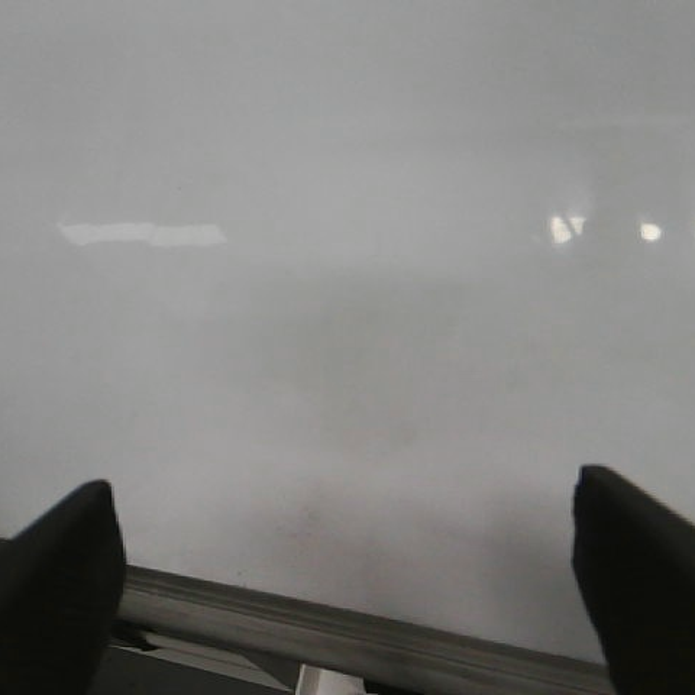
Q: How far forward of the tool tip is the rail at (313, 623), along the tool axis?
A: 7.8 centimeters
Q: For alignment with the rail at (313, 623), is a left correction of the hand required? Answer yes or no.
A: yes
Q: Relative to the claw's center line in the wrist camera, how far up or down is the rail at (313, 623)?
A: 9.3 centimeters down
